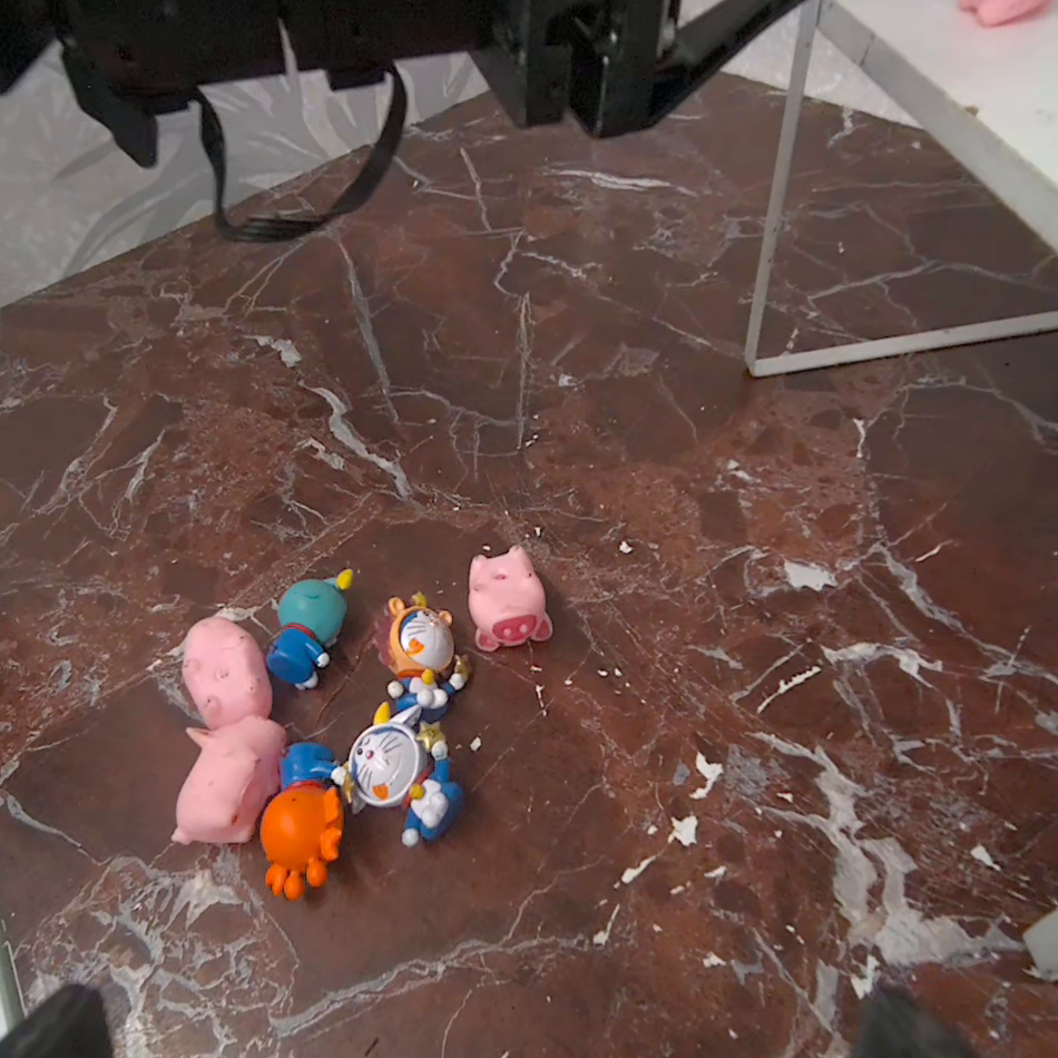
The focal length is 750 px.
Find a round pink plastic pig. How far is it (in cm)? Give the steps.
Location: (225, 665)
Edge pixels: (184, 680), (263, 661)
Size in the image = sqrt((263 - 184)^2 + (680 - 661)^2) = 81 px
True size: about 3.2 cm
Distance from the camera = focal length * true size / size in the image = 750 * 3.2 / 81 = 29.6 cm
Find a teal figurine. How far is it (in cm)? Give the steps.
Location: (314, 605)
Edge pixels: (294, 686), (318, 579)
Size in the image = sqrt((318 - 294)^2 + (686 - 579)^2) = 110 px
True size: about 4.4 cm
Distance from the camera = focal length * true size / size in the image = 750 * 4.4 / 110 = 30.0 cm
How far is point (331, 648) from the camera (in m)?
0.34
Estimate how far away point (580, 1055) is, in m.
0.23
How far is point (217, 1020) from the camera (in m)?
0.25
